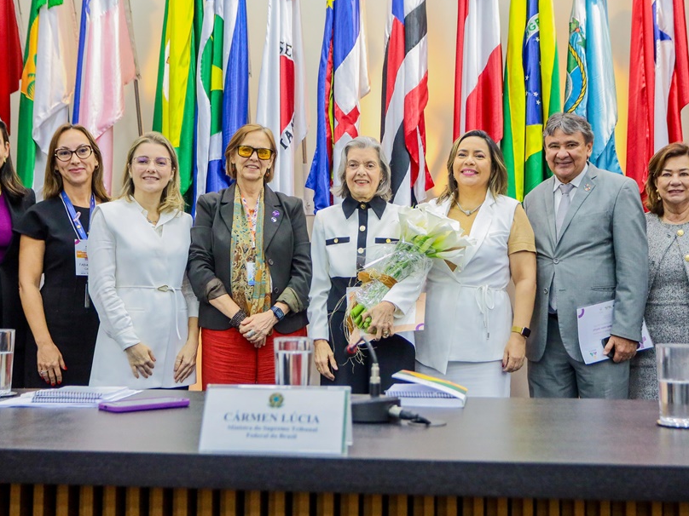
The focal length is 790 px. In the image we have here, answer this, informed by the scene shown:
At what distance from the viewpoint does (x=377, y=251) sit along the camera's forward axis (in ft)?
9.01

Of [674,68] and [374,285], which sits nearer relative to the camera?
[374,285]

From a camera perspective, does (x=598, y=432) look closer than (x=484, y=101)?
Yes

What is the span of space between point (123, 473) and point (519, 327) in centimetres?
176

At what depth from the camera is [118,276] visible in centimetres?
284

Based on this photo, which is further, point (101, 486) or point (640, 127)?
point (640, 127)

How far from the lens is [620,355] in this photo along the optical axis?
263cm

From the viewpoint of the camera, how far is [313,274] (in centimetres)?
284

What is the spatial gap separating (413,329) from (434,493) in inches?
56.9

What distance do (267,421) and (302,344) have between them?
33 centimetres

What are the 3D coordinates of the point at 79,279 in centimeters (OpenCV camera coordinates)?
(-98, 8, 295)

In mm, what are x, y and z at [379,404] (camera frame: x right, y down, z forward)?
(68, 279, 1506)

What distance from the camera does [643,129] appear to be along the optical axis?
11.6 ft

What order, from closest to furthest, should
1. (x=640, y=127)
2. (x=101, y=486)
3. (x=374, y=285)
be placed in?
(x=101, y=486) < (x=374, y=285) < (x=640, y=127)

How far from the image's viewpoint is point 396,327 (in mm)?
2596

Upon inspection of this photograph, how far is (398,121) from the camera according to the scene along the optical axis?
3.73 metres

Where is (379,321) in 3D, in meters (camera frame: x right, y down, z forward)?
(0.12, 0.21, 2.56)

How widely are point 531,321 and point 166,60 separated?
7.05ft

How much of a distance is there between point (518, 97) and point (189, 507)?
2.83 metres

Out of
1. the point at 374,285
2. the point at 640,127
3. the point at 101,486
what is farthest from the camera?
the point at 640,127

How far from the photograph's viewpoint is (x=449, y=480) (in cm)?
114

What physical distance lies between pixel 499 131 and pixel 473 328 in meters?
1.32

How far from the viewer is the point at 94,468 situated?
1.21 m
